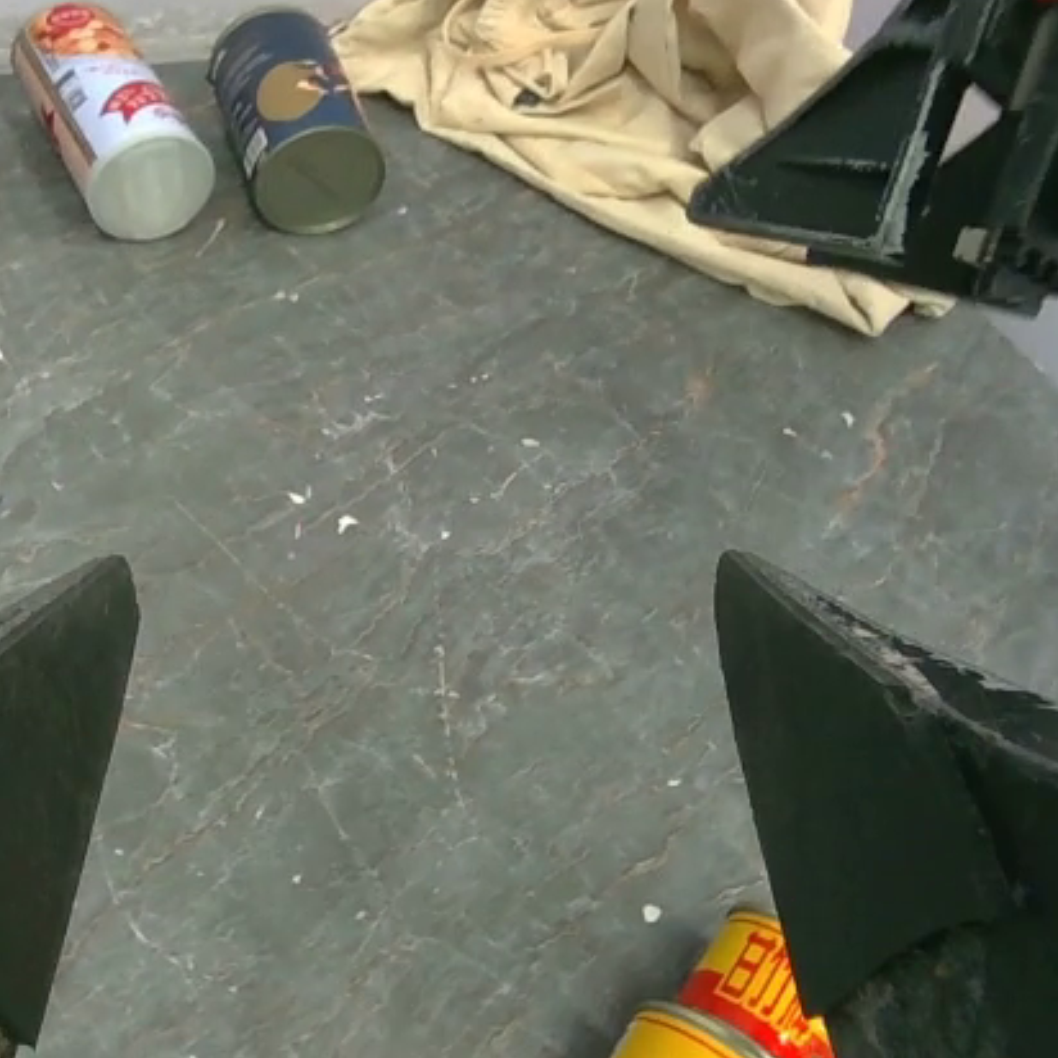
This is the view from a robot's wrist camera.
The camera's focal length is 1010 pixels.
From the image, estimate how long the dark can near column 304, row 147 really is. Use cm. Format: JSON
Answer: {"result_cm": 12.9}
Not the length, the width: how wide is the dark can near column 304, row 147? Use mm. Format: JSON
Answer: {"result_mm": 70}
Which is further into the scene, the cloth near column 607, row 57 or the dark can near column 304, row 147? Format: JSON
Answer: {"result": "cloth"}
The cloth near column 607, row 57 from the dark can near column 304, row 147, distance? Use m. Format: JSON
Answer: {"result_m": 0.260}
